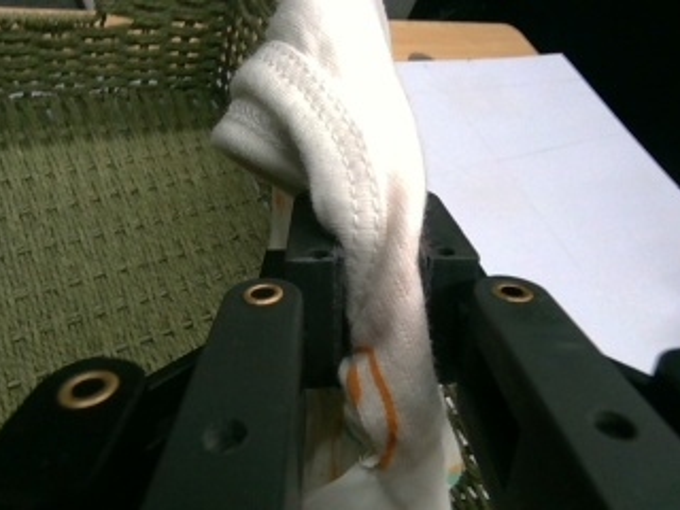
Question: Camera distance of the spot at pixel [581, 224]? Round it. Answer in a sentence.
Answer: The camera sees the spot at pixel [581, 224] at a depth of 47 centimeters.

Question: Does the basket floor seen at [47, 232] appear closer to the camera than the white cloth seen at [370, 213] in this picture? Write 1 for yes and 0 for no.
Answer: 0

Question: What's the distance from my viewpoint to the spot at pixel [632, 171]? Round it. Answer in a sentence.
Answer: The picture puts the spot at pixel [632, 171] at a depth of 57 centimeters.

Question: I'd like the distance from the camera to the spot at pixel [71, 194]. Round it. Answer in a sentence.
Answer: The distance between the lens and the spot at pixel [71, 194] is 28 centimeters.

Question: What's the distance to the spot at pixel [619, 177] from the camera position? Round it. Answer in a sentence.
Answer: The camera is separated from the spot at pixel [619, 177] by 55 centimeters.

